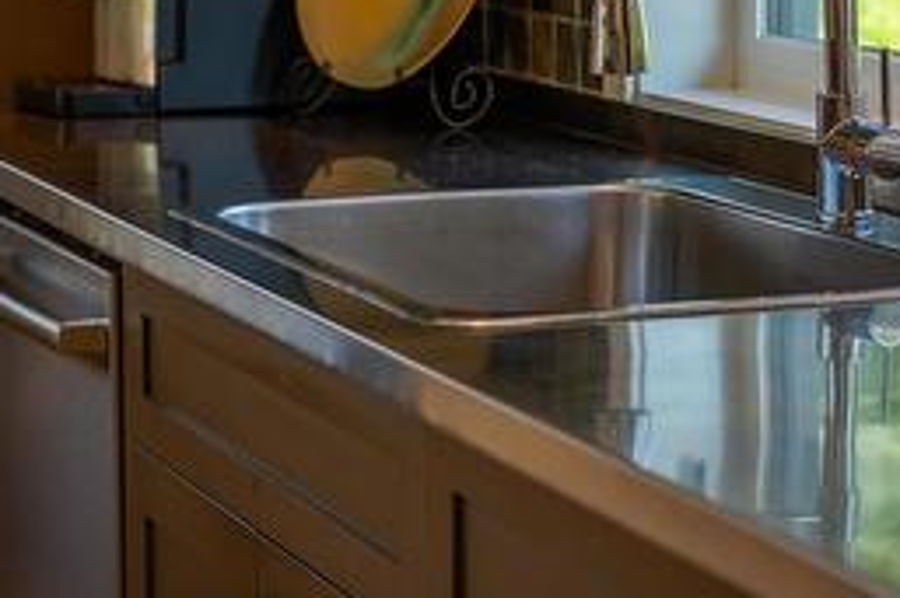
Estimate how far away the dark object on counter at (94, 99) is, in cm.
358.6
